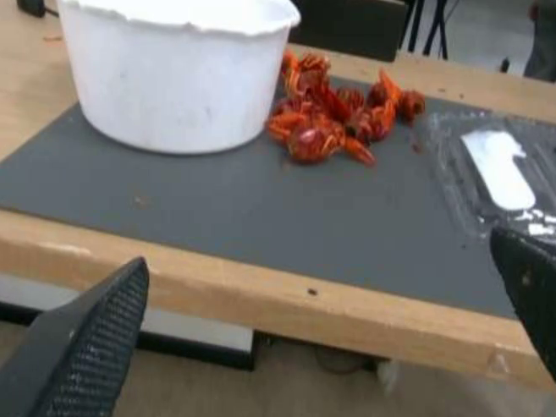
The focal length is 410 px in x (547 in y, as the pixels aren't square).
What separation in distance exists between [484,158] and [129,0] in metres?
0.39

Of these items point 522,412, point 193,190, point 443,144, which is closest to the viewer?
point 193,190

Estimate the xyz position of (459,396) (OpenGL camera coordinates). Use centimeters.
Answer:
(56.2, -43.8, -125.5)

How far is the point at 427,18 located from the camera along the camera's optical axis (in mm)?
2505

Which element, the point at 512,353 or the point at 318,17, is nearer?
the point at 512,353

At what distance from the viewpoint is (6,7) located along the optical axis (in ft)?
2.02

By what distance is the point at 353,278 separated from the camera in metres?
0.27

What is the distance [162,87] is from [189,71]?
0.92 inches

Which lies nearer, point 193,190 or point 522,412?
point 193,190

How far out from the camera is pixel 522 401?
127.8 centimetres

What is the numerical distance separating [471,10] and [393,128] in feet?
9.18

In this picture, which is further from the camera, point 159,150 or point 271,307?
point 159,150

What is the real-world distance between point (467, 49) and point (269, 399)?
2586 millimetres

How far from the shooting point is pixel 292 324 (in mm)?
251

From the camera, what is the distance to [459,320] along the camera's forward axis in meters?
0.26

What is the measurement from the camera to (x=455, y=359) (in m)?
0.25

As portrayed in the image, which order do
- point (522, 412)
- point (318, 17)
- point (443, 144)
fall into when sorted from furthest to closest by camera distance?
point (522, 412)
point (318, 17)
point (443, 144)

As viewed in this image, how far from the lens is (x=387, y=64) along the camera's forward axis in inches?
28.47

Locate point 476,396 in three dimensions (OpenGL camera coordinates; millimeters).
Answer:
(617, -440, -1260)

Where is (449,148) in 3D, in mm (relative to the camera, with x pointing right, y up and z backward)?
(181, 47, -433)

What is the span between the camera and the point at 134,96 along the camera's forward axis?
1.081 ft

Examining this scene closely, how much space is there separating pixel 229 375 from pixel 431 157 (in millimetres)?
903

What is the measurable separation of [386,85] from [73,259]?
0.43 m
